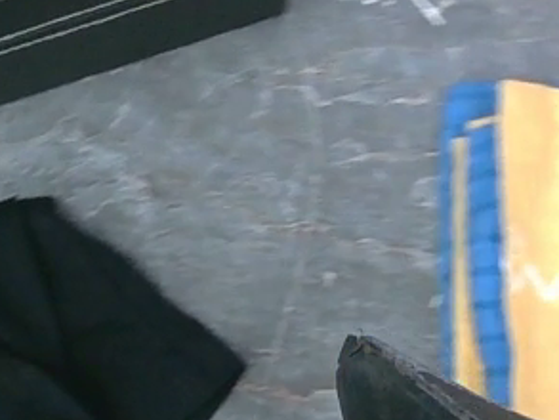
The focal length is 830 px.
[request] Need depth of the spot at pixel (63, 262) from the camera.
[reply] 28.9 centimetres
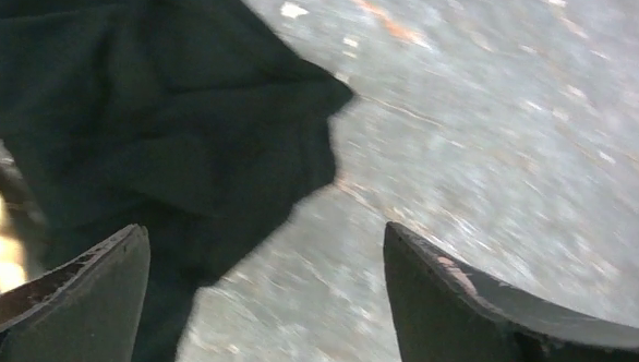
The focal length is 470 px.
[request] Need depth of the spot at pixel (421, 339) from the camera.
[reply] 11.5 centimetres
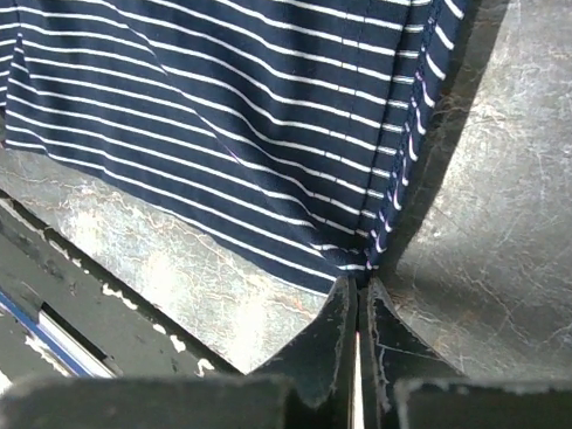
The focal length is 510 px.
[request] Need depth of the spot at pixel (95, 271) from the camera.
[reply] 25.4 centimetres
